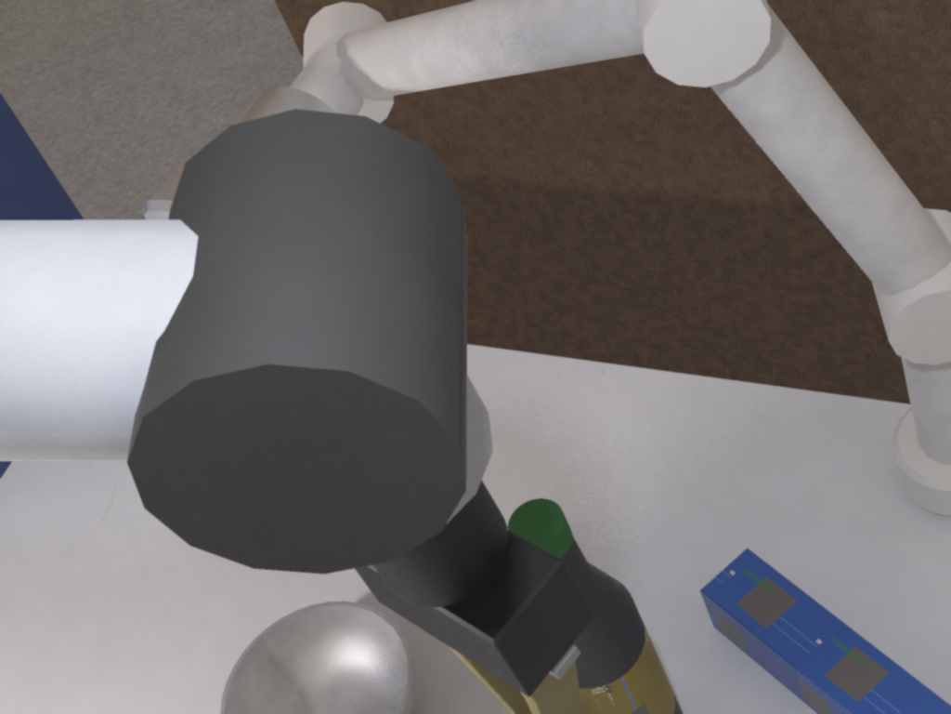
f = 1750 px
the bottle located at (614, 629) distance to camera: 36.9 in
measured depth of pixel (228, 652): 47.2 in
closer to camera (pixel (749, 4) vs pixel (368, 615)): pixel (749, 4)
